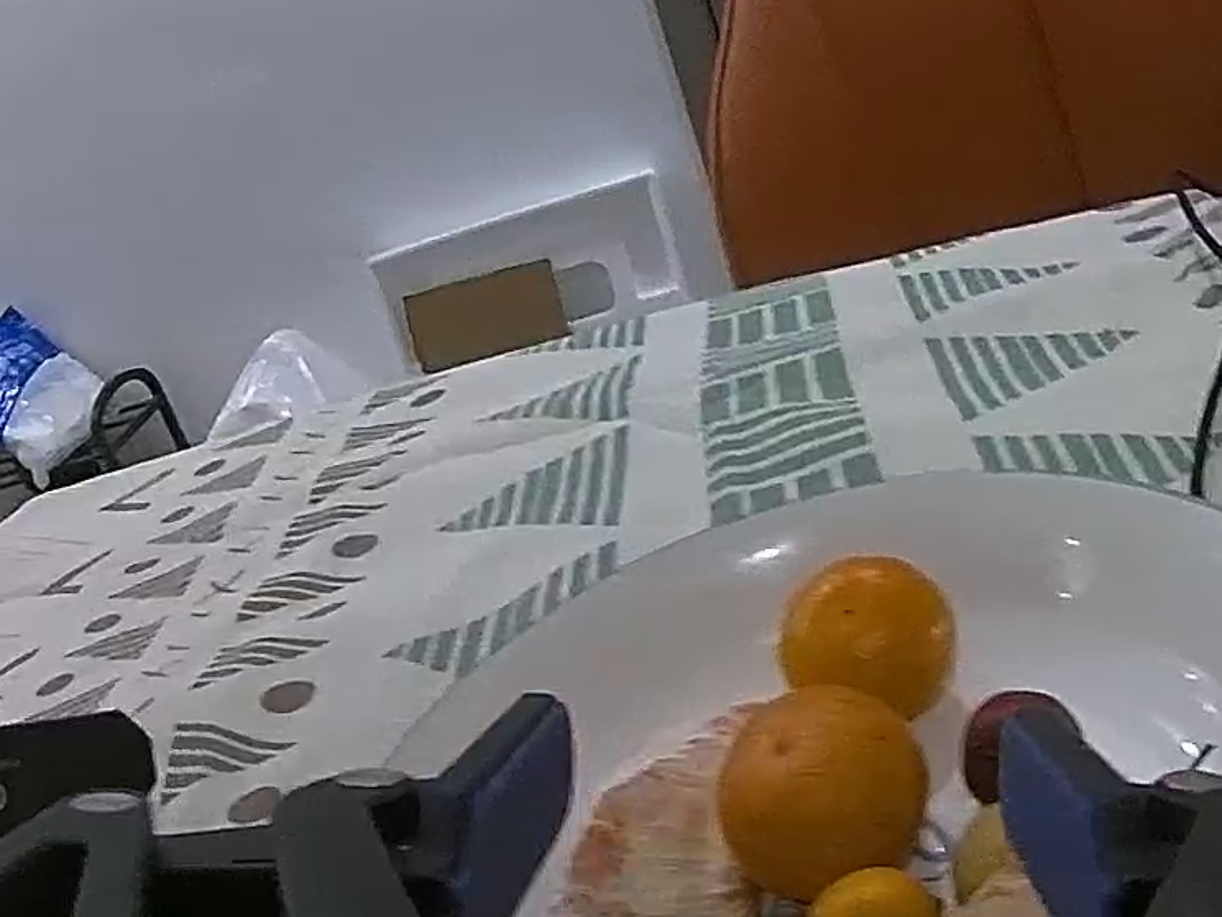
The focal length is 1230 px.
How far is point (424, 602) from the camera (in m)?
0.387
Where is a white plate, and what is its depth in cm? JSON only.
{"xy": [1160, 618], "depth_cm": 25.0}
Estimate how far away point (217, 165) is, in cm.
177.0
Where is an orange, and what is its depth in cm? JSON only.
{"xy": [869, 625], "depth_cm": 26.0}
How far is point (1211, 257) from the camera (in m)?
0.451
